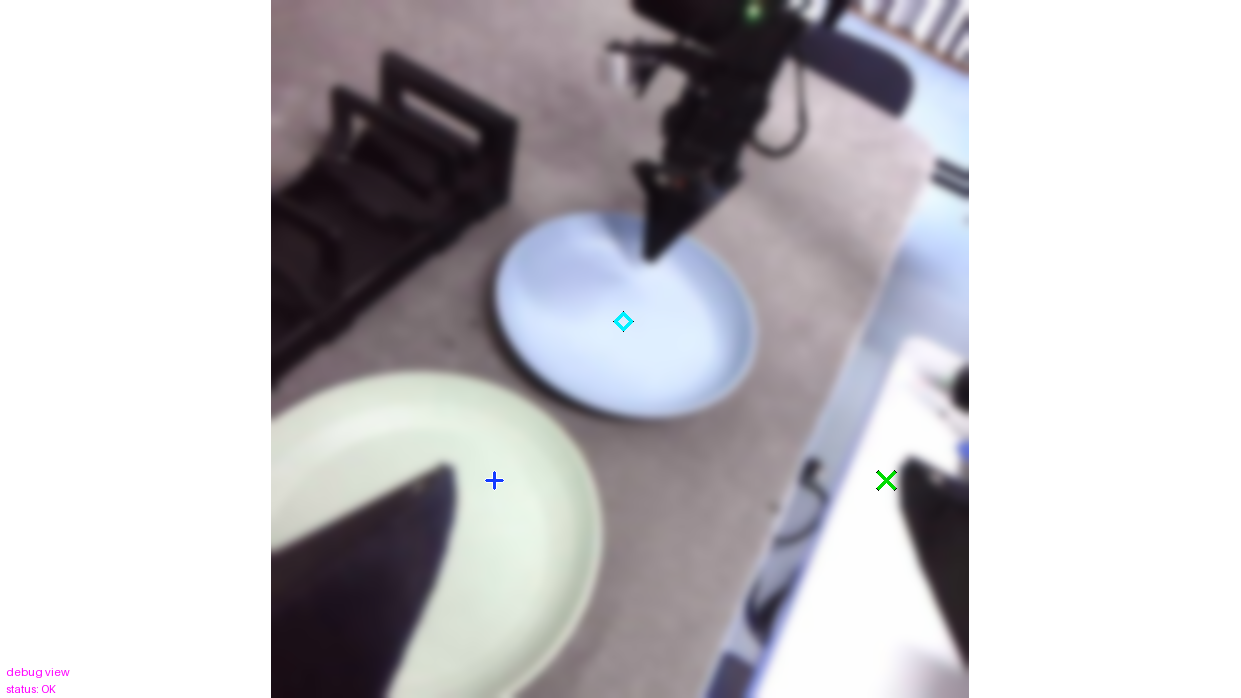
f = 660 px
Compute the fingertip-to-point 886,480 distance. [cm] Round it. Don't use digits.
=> Forty centimetres.
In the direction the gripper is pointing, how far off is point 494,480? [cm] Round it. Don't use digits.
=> Twenty-three centimetres.
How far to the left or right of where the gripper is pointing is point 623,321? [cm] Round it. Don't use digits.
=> Four centimetres to the left.
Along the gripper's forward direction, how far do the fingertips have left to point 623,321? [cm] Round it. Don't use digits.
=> Thirty-seven centimetres.
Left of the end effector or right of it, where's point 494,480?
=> Left.
